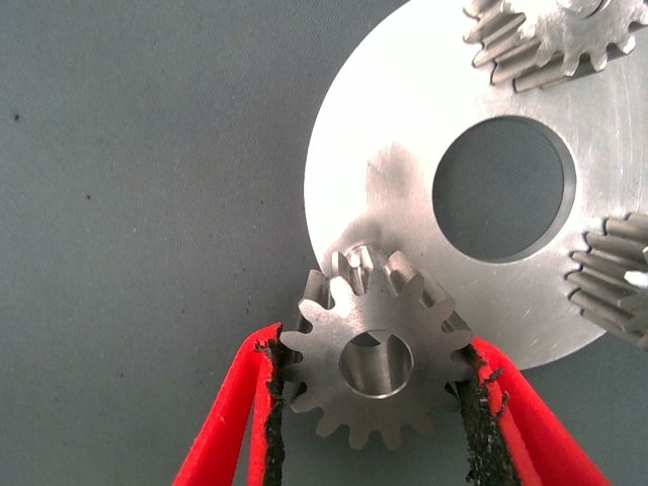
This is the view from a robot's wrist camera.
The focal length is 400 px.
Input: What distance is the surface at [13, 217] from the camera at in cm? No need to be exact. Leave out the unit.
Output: 14
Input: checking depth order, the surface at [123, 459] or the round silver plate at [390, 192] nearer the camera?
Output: round silver plate at [390, 192]
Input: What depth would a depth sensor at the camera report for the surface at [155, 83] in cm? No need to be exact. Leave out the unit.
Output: 13
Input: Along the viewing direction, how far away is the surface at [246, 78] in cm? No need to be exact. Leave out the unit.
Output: 13
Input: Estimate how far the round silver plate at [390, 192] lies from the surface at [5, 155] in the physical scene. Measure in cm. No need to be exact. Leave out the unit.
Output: 13
